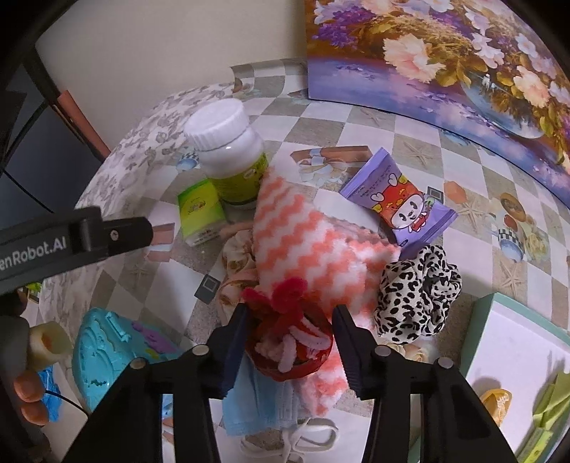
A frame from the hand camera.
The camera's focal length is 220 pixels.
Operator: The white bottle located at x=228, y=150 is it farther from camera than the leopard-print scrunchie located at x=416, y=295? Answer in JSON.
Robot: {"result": true}
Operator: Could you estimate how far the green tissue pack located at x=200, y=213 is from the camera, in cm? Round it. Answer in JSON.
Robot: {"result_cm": 20}
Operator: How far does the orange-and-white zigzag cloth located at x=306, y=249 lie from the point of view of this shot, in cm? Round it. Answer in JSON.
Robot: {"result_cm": 14}
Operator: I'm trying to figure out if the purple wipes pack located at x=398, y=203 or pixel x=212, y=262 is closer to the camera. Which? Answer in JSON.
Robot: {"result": "purple wipes pack located at x=398, y=203"}
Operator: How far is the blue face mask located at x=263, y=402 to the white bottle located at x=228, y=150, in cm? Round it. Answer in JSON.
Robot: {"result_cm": 18}
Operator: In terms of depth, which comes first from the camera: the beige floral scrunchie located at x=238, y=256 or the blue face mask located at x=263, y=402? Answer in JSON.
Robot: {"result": "blue face mask"}
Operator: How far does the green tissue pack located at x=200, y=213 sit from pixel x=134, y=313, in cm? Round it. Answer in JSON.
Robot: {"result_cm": 14}
